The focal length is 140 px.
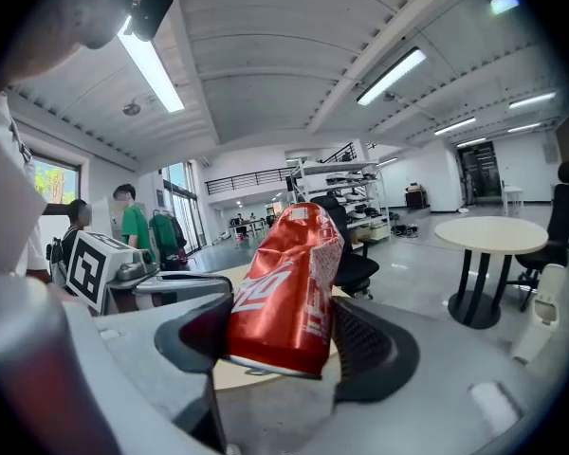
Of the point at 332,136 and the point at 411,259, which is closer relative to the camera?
the point at 411,259

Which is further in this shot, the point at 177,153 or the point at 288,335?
the point at 177,153

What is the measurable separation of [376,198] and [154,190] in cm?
507.4

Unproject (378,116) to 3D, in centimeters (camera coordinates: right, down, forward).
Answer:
(200.2, -236.2, 226.2)

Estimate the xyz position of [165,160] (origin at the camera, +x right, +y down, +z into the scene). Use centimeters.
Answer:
(-222.8, -126.3, 208.3)

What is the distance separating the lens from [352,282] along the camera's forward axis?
1.00 meters

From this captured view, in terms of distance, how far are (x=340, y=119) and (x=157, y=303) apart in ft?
11.44

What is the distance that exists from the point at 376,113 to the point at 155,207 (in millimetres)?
5136

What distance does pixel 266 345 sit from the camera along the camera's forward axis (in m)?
0.06

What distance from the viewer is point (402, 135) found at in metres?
3.05

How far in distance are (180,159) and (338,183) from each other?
2.96 meters

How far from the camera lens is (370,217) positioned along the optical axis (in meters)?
2.72

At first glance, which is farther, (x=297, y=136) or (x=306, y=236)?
(x=297, y=136)

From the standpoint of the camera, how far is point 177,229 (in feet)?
9.15

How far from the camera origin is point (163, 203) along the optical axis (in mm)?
2921

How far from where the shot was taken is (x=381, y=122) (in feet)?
8.30

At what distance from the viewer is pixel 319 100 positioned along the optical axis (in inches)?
71.66
